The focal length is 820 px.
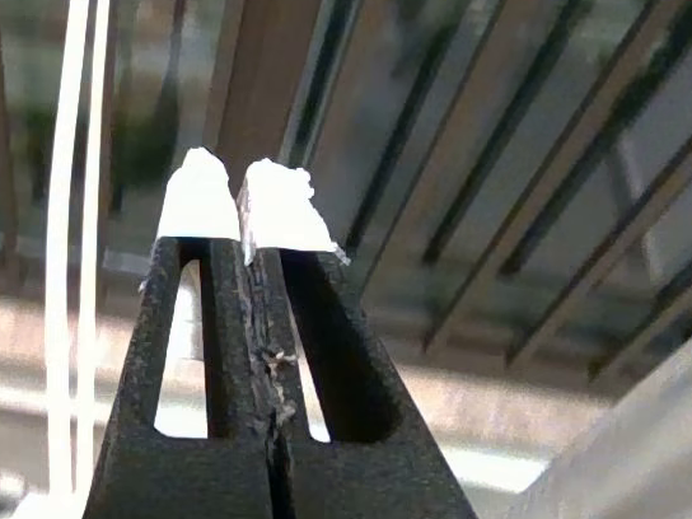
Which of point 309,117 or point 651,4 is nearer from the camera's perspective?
point 651,4

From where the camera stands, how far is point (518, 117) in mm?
934

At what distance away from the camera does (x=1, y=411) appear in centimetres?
136.3

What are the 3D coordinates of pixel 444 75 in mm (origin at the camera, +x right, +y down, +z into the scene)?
(96, -190, 886)

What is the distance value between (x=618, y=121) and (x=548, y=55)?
12.7 centimetres

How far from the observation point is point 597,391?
1.353m

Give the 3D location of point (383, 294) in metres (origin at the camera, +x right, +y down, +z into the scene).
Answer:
(0.046, 0.048, 1.231)

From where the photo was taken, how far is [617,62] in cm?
85.9

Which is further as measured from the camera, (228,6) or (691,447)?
(228,6)

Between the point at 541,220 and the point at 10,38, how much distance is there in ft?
2.181

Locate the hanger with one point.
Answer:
(82, 138)

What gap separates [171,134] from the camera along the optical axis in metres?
0.984

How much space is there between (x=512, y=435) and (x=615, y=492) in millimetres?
659

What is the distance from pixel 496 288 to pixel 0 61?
728 millimetres

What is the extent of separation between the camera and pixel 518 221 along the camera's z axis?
3.516 ft

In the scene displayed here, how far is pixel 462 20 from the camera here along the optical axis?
82.4 cm

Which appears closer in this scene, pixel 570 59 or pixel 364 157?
pixel 570 59

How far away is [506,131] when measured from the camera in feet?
3.127
